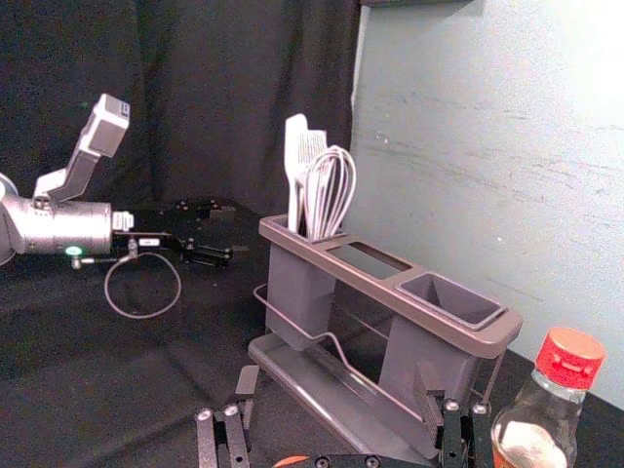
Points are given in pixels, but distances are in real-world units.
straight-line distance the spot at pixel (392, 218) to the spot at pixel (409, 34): 41.6 centimeters
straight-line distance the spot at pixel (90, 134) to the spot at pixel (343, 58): 71.8 centimeters
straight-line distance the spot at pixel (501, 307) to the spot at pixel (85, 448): 34.4 centimeters
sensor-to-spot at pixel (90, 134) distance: 33.3 centimeters
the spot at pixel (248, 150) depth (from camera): 94.2 centimeters
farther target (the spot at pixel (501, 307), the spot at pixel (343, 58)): the spot at pixel (343, 58)
